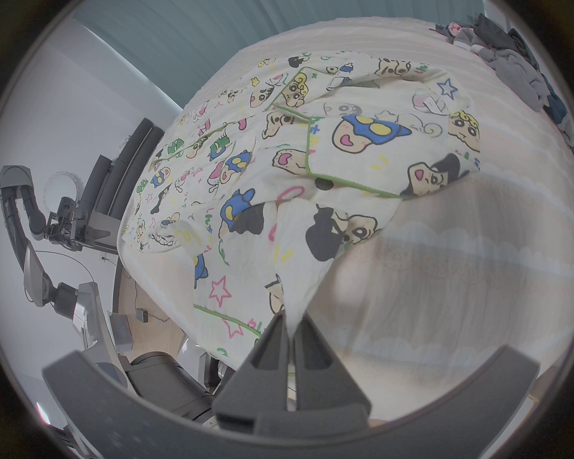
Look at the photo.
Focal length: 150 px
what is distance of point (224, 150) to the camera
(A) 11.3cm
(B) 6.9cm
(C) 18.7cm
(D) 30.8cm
(C) 18.7cm
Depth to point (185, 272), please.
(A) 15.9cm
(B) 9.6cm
(A) 15.9cm
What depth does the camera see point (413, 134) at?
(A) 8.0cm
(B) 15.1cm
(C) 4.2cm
(A) 8.0cm
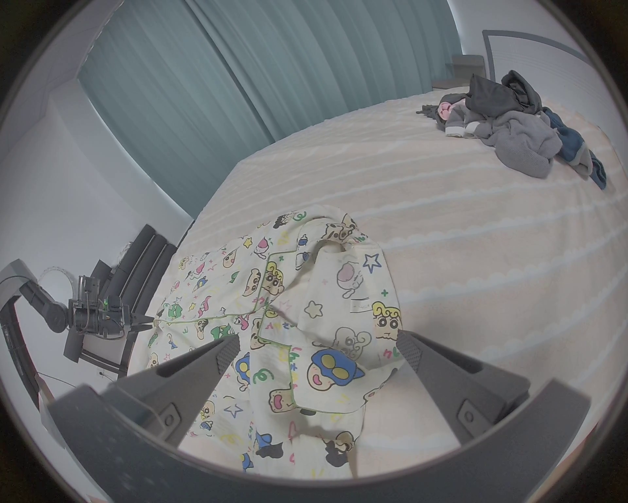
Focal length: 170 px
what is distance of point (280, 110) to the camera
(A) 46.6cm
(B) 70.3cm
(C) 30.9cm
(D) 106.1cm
(D) 106.1cm
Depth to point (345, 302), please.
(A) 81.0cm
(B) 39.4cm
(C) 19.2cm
(C) 19.2cm
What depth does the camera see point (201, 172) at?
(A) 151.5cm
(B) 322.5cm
(A) 151.5cm
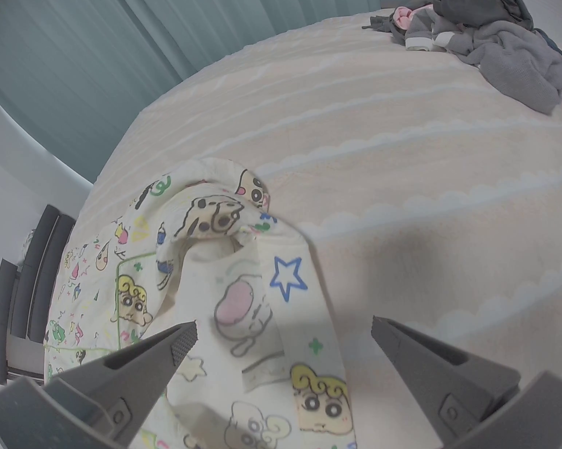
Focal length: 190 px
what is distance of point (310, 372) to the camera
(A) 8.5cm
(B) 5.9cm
(A) 8.5cm
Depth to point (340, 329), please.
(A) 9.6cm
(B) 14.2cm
(A) 9.6cm
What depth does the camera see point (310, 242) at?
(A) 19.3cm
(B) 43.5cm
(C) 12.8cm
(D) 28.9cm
(C) 12.8cm
